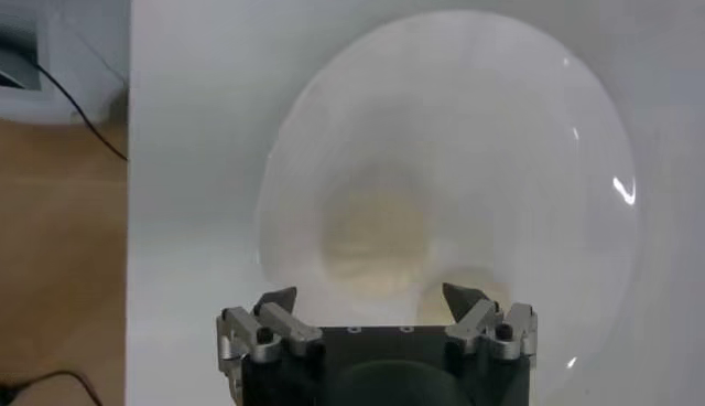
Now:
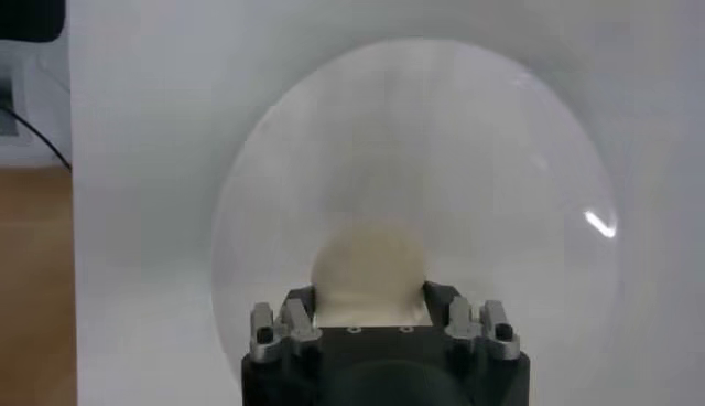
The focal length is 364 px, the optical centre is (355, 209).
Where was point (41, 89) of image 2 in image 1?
[64, 45]
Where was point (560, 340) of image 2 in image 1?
[574, 310]
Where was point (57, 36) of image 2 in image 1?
out of view
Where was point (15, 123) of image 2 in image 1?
[40, 77]
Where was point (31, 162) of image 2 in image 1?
[51, 119]
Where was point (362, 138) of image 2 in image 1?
[405, 102]
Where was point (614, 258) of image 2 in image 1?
[632, 237]
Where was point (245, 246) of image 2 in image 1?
[288, 198]
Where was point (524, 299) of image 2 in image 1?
[544, 269]
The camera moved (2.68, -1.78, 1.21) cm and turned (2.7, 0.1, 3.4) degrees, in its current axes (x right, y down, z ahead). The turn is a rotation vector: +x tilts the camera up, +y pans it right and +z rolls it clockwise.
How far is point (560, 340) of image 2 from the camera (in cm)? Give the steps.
Match in image 1: (574, 310)
Lens distortion: small
Corrected for the turn = (574, 310) rotated by (-2.7, -0.1, -3.4) degrees = (582, 315)
Disparity in y = 315 - 340 = -25 px
Pixels from centre = 315 - 209 = 106 px
Depth = (focal length * move down - pixels from centre * move ahead) / disparity = (364 * (-1.78) - 106 * 1.21) / (-25) = (-647.92 - 128.26) / (-25) = -776.18 / (-25) = 31.0 cm
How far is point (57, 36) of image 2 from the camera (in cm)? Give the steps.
Match in image 1: out of view, so can't triangulate
Estimated depth ≈ 66.4 cm
